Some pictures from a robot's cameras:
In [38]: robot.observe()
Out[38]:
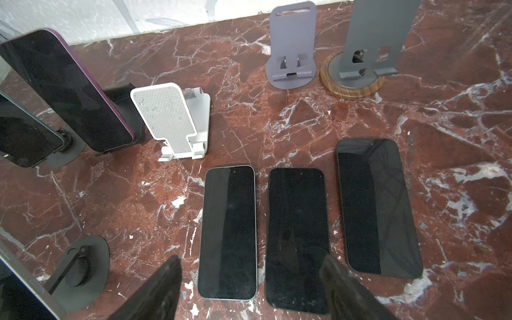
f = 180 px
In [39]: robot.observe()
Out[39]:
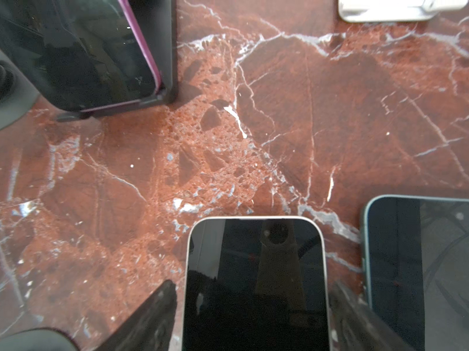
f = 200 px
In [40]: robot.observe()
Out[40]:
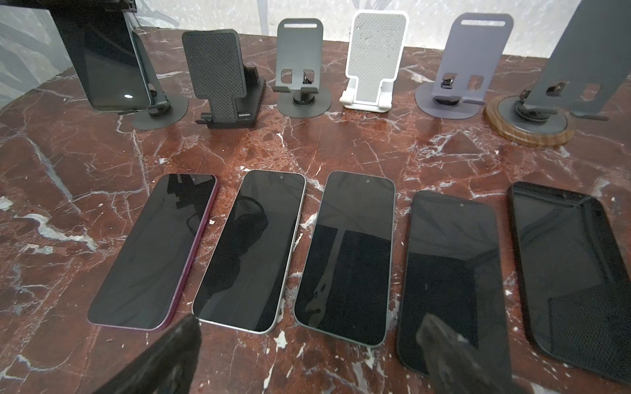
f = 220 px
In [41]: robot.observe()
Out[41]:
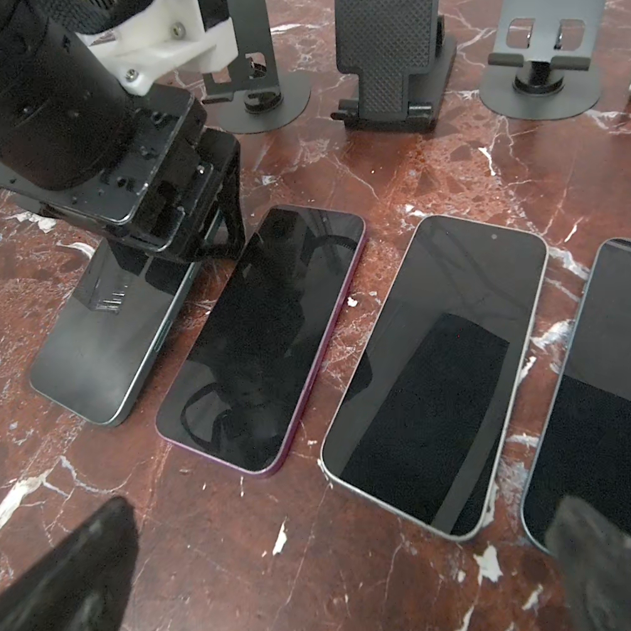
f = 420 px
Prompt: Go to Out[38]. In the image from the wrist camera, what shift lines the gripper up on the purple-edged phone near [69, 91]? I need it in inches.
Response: left 9, then up 2

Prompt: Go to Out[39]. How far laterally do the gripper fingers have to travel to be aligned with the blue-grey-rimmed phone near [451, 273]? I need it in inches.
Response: right 4

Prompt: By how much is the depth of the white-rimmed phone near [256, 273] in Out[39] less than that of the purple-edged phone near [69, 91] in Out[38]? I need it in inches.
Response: 5

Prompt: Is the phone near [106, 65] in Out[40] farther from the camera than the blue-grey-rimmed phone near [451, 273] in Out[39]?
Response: yes

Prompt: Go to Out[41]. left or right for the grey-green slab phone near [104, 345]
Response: left

